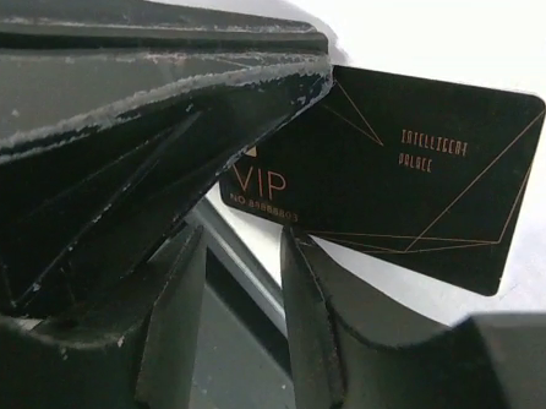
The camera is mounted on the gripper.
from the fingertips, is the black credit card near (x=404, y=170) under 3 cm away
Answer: no
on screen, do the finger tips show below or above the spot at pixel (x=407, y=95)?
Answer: below
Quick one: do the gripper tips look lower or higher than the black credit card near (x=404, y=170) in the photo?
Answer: lower
